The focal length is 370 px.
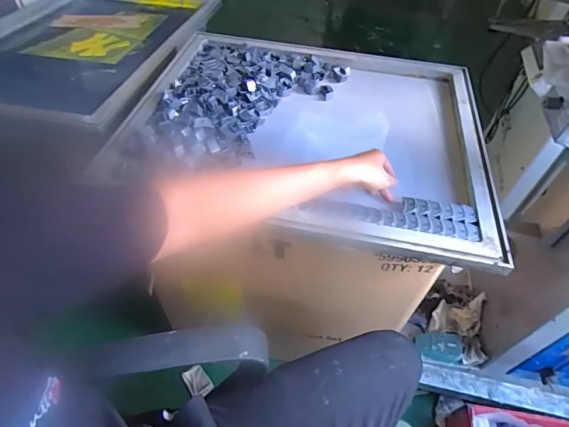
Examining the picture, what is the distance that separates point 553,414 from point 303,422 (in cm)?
85.8

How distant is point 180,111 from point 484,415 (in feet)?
3.347

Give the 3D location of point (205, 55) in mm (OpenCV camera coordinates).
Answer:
(-193, -387, 913)

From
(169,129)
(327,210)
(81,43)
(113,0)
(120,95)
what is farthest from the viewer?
(113,0)

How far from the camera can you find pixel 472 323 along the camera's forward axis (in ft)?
3.382

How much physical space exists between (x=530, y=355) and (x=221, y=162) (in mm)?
826

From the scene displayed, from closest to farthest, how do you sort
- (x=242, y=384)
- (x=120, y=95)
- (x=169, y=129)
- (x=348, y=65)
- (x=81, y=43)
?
(x=242, y=384) → (x=169, y=129) → (x=120, y=95) → (x=348, y=65) → (x=81, y=43)

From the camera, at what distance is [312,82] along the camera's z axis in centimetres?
87.7

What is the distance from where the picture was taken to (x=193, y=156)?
0.690 m

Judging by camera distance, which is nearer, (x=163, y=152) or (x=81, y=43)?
(x=163, y=152)

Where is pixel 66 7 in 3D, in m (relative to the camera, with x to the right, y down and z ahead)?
(-0.701, -0.662, 1.197)

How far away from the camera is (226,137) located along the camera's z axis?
725mm

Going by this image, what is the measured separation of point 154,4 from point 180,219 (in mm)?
865

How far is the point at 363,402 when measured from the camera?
536mm

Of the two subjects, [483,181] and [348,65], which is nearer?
[483,181]

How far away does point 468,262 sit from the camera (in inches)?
21.82

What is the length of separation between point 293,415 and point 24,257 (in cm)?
79.8

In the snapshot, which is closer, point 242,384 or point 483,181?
point 242,384

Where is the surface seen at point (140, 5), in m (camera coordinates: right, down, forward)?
(-0.486, -0.703, 1.260)

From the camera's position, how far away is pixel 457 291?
1.098 meters

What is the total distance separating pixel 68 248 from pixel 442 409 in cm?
109.1

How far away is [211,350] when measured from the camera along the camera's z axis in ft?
1.581

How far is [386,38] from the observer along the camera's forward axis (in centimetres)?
240.2
